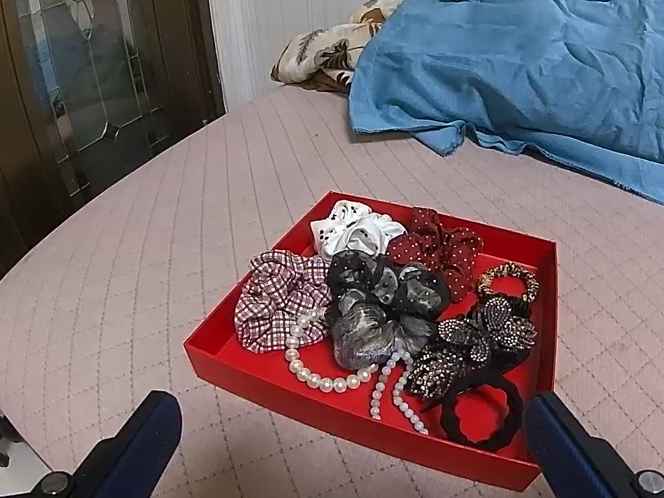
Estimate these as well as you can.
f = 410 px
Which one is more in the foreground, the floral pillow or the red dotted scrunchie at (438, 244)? The red dotted scrunchie, by the look of it.
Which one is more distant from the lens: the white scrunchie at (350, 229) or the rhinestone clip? That's the white scrunchie.
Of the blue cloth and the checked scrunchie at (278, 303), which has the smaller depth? The closer one is the checked scrunchie.
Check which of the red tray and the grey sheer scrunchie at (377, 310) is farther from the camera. The grey sheer scrunchie sits farther back.
